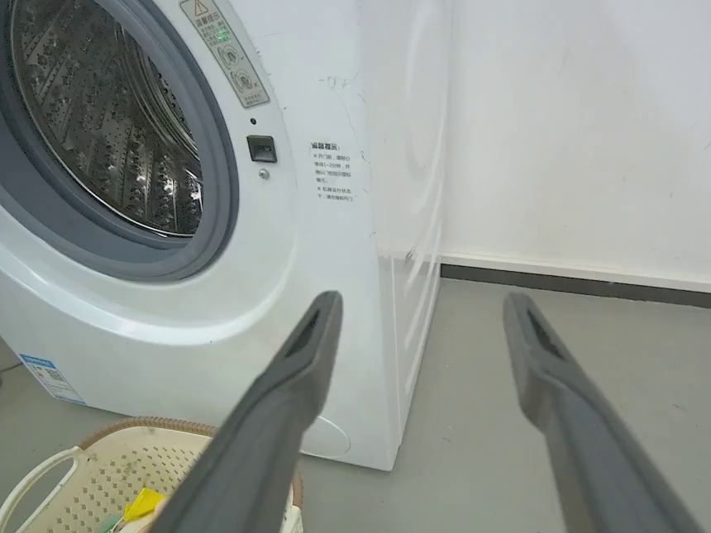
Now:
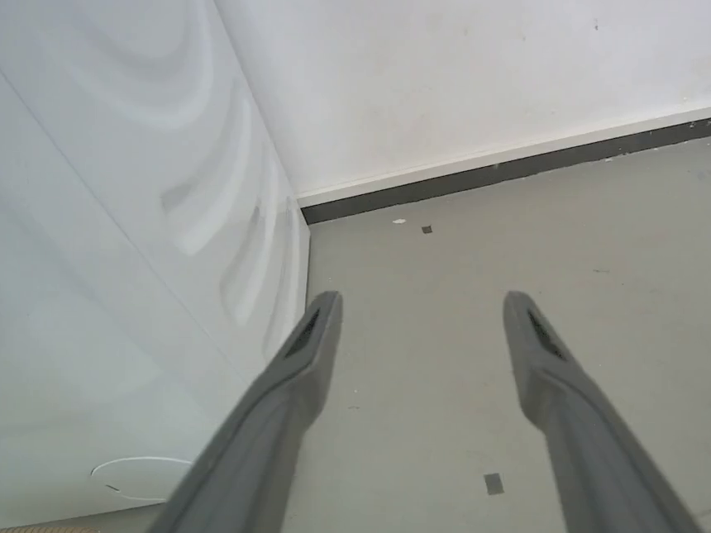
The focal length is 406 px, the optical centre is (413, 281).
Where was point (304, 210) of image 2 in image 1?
[442, 265]
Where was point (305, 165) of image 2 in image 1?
[457, 233]
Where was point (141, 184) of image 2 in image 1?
[400, 249]
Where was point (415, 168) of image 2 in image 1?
[542, 263]
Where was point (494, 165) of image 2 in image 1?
[609, 282]
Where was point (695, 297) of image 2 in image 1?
out of view
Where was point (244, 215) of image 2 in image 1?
[421, 269]
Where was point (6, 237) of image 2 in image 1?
[357, 275]
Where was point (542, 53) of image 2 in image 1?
[683, 210]
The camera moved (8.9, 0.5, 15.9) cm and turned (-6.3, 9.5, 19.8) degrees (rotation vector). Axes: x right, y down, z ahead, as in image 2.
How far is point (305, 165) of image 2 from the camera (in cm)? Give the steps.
In image 1: (457, 233)
Lens distortion: small
Without the rotation = (457, 233) rotated by (6.3, -9.5, -19.8) degrees = (364, 187)
Parallax in x = 364 - 305 = 59 px
Pixels from centre = 364 - 413 = -49 px
Depth = (focal length * move right - pixels from centre * move ahead) / parallax = (406 * 8.9 - (-49) * 15.9) / 59 = (3613.4 - (-779.1)) / 59 = 4392.5 / 59 = 74.4 cm
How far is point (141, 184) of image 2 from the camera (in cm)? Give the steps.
In image 1: (400, 249)
Lens distortion: small
Without the rotation = (400, 249) rotated by (6.3, -9.5, -19.8) degrees = (314, 222)
Parallax in x = 314 - 141 = 173 px
Pixels from centre = 314 - 413 = -99 px
Depth = (focal length * move right - pixels from centre * move ahead) / parallax = (406 * 8.9 - (-99) * 15.9) / 173 = (3613.4 - (-1574.1)) / 173 = 5187.5 / 173 = 30.0 cm
